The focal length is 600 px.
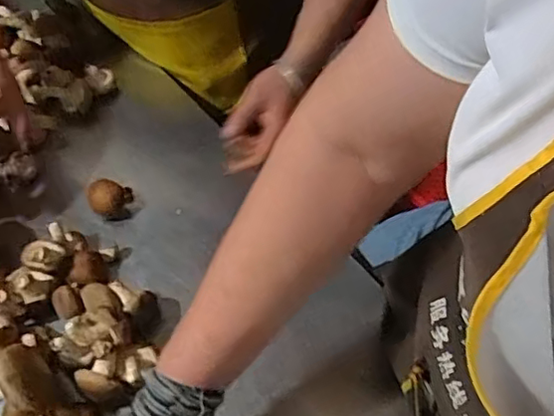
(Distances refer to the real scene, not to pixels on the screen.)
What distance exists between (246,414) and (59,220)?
0.28 meters

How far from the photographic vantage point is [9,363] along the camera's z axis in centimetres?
49.8

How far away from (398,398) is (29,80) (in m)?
0.55

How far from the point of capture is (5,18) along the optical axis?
0.76 m

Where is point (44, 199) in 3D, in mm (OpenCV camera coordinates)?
(-269, -10, 703)

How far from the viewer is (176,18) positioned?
0.71 metres

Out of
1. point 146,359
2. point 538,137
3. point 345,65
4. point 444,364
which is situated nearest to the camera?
point 538,137

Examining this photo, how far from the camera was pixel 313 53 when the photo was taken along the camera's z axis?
639 millimetres

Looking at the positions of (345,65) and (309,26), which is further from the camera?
(309,26)

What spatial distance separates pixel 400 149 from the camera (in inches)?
14.84

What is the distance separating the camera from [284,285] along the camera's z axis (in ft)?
1.38

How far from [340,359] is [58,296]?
0.29 meters

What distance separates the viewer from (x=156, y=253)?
65.5 centimetres

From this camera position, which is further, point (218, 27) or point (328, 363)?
point (218, 27)

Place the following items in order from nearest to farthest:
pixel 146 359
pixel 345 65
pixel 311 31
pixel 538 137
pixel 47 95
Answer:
pixel 538 137, pixel 345 65, pixel 146 359, pixel 311 31, pixel 47 95

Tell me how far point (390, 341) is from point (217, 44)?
1.392ft

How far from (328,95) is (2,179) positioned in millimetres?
446

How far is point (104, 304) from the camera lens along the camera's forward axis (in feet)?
1.85

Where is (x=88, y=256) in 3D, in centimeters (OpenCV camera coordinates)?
(-19.0, 4.9, 61.1)

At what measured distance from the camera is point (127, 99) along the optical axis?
2.614 ft

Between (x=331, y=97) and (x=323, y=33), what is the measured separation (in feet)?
0.93

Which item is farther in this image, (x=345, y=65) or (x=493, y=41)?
(x=345, y=65)

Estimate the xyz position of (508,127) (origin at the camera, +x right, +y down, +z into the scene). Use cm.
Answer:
(9.8, -3.4, 24.7)
